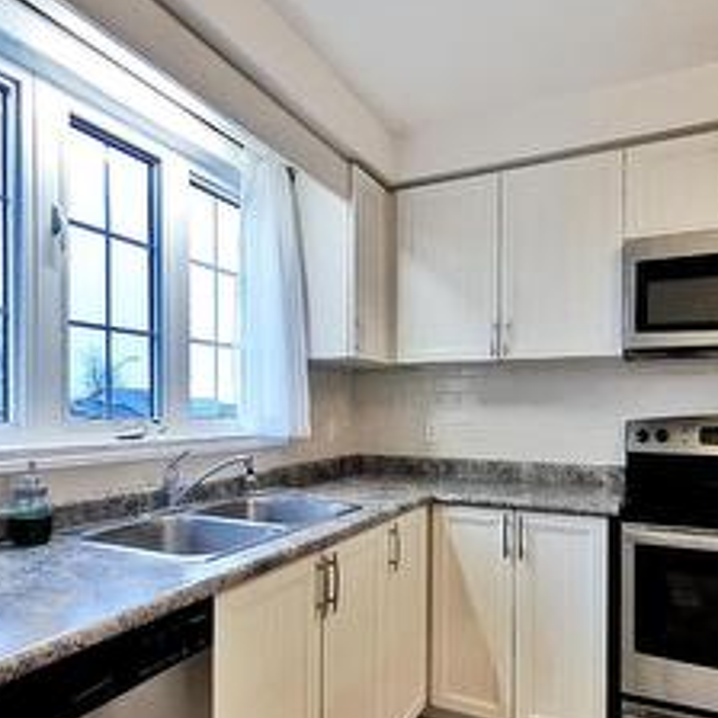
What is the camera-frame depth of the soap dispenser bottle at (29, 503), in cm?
145.7
